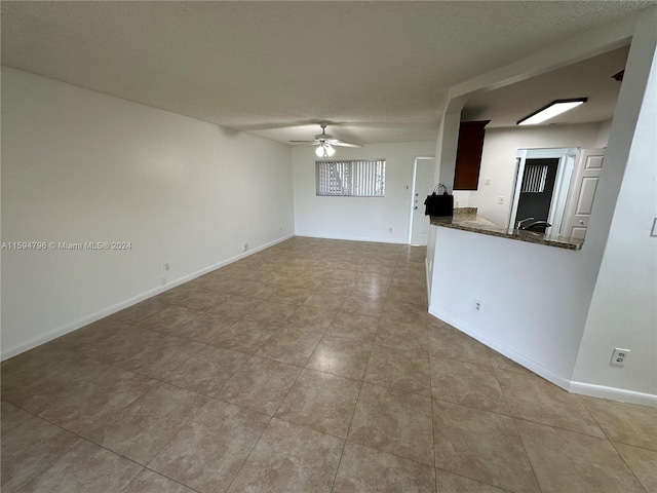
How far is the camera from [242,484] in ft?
4.16

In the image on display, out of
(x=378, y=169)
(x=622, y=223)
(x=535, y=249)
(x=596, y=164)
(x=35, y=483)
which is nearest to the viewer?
(x=35, y=483)

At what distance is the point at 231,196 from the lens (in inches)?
177

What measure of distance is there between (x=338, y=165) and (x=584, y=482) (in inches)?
236

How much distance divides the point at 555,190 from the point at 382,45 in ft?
13.7

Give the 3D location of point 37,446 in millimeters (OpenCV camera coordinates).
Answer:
(-1667, 1143, 1454)

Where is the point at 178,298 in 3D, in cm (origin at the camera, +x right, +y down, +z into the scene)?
(-194, 67, 327)

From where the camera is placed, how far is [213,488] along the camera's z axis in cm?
125

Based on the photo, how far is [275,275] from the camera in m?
4.07

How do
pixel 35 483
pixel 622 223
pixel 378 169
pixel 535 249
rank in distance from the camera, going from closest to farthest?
pixel 35 483
pixel 622 223
pixel 535 249
pixel 378 169

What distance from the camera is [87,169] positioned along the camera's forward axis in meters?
2.53

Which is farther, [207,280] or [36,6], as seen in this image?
[207,280]

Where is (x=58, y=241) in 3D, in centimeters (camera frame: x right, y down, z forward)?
(-254, -4, 238)

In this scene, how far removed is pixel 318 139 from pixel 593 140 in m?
4.07

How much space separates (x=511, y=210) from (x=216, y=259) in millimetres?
5111

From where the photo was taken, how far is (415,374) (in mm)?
2002

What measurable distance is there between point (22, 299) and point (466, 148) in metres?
4.73

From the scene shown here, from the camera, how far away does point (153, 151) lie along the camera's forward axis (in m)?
3.14

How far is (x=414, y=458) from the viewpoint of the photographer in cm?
138

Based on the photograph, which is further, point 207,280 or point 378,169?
point 378,169

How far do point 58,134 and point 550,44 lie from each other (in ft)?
13.0

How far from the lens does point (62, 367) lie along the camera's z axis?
6.78 feet

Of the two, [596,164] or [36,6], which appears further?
[596,164]
